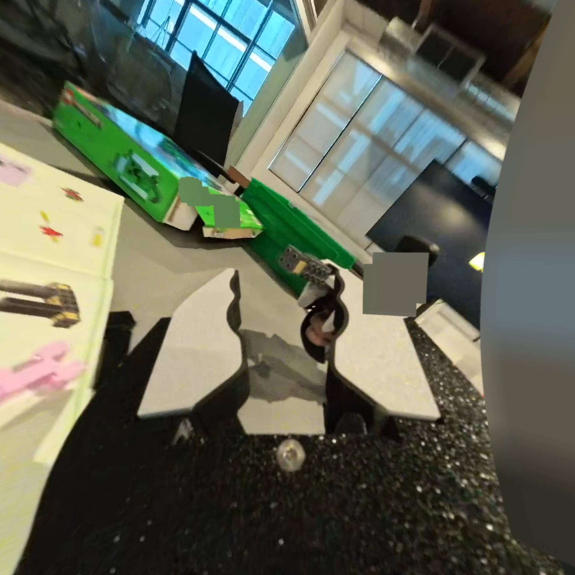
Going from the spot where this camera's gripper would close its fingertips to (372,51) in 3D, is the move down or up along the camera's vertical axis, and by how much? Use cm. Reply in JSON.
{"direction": "up", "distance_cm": 338.4}

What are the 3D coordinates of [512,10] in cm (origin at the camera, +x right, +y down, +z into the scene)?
(209.3, -257.3, 224.4)

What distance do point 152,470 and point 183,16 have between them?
20.530 feet

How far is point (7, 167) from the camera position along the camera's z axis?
259 millimetres

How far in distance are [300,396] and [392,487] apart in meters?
0.26

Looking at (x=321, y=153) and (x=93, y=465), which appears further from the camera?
(x=321, y=153)

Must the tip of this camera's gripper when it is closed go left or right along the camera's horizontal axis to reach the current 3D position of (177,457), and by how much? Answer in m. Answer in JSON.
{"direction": "left", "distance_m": 0.023}

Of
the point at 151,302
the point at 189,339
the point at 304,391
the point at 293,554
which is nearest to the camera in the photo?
the point at 293,554

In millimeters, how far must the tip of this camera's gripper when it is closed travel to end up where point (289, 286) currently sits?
407

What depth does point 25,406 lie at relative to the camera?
0.426 ft

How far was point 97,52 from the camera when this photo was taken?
259.2cm

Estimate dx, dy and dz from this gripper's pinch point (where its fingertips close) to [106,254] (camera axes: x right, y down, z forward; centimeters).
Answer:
(-18.9, -2.5, 10.8)

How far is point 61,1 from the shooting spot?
2401 millimetres

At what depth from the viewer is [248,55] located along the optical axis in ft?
13.07

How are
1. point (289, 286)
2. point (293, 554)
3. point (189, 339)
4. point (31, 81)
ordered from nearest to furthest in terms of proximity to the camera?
point (293, 554) → point (189, 339) → point (289, 286) → point (31, 81)

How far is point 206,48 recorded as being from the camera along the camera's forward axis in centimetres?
412.2

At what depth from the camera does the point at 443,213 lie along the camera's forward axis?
2.45 m

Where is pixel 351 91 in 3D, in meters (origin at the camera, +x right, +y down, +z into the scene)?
(0.987, -3.024, 3.722)

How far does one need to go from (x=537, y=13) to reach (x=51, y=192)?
387.5cm

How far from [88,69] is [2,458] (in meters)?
3.97

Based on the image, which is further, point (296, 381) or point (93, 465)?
point (296, 381)

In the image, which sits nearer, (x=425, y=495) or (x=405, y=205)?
(x=425, y=495)

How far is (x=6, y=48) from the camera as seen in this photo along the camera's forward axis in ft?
5.98

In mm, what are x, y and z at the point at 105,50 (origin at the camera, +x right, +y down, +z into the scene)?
(-1978, -2581, 2623)

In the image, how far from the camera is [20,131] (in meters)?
0.33

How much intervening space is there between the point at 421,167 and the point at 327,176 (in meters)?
1.41

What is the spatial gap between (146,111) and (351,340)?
3890 mm
